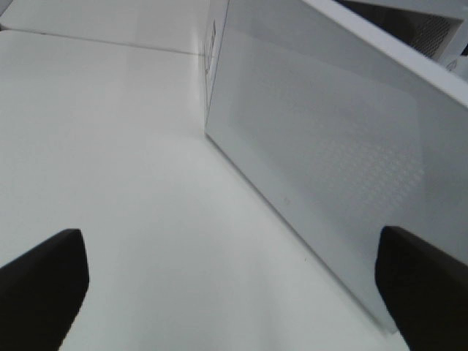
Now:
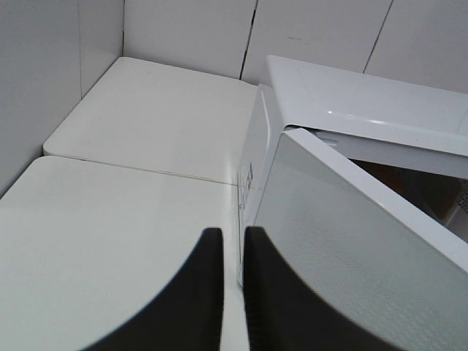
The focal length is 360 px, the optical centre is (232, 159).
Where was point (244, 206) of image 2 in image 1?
[209, 66]
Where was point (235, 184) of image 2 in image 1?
[202, 54]
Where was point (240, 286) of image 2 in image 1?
[208, 136]
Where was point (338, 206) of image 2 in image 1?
[287, 28]
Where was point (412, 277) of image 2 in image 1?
[346, 76]
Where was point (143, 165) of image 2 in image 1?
[106, 38]
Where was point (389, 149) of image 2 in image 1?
out of view
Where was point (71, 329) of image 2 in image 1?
[54, 170]
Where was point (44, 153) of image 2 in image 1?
[2, 28]
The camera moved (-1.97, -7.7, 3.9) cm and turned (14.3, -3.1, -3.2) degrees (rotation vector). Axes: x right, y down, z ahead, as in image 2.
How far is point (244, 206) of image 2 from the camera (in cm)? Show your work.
In image 1: (209, 66)
Lens distortion: small
With the camera's turn undone = (209, 66) rotated by (-14.3, 3.1, 3.2) degrees = (232, 157)
Shift in y = 157 - 206 = -49 px
Pixels from centre = 157 - 159 = -2 px
Depth = (focal length × move down - pixels from centre × move ahead) / shift = (360 × (-7.7) - (-2) × 3.9) / (-49) = (-2772 - (-7.8)) / (-49) = -2764.2 / (-49) = 56.4 cm
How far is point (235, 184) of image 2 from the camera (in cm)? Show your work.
In image 1: (202, 54)
Lens distortion: small
With the camera's turn undone = (202, 54) rotated by (-14.3, 3.1, 3.2) degrees = (226, 146)
Shift in y = 146 - 184 = -38 px
Pixels from centre = 146 - 159 = -13 px
Depth = (focal length × move down - pixels from centre × move ahead) / shift = (360 × (-7.7) - (-13) × 3.9) / (-38) = (-2772 - (-50.7)) / (-38) = -2721.3 / (-38) = 71.6 cm
